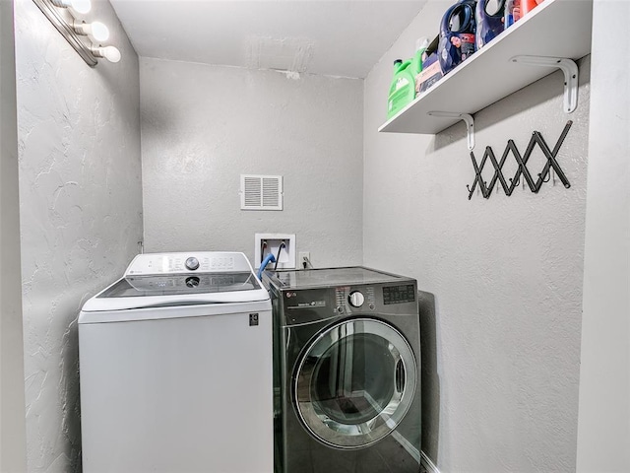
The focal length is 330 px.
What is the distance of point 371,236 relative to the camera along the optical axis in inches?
91.7

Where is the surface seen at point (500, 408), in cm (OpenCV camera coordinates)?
(68, 63, 120)

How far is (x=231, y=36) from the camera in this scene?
189 cm

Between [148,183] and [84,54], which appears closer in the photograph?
[84,54]

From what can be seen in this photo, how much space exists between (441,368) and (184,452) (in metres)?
1.18

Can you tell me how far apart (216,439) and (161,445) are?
20 cm

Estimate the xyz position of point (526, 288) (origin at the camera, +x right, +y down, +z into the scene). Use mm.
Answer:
(702, 172, 1087)

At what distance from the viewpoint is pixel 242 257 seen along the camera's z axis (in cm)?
205

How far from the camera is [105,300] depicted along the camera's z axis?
125cm

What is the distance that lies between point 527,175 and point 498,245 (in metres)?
0.27

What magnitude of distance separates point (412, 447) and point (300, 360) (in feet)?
2.38

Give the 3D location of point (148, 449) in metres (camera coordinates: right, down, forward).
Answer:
(-0.64, 0.81, 1.25)

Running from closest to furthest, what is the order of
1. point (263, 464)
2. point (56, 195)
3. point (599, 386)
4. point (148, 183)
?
point (599, 386) < point (56, 195) < point (263, 464) < point (148, 183)

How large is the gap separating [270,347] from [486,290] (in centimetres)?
90

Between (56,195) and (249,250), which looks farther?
(249,250)

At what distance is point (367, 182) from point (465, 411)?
1537mm

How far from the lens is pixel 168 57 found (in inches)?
83.4

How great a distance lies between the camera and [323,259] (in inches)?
95.2

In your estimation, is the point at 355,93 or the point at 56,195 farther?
the point at 355,93

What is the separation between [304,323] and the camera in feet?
4.77

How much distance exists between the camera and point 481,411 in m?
1.30

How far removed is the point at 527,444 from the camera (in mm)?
1083

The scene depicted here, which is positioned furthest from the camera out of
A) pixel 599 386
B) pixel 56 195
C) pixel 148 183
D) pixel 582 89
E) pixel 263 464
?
pixel 148 183
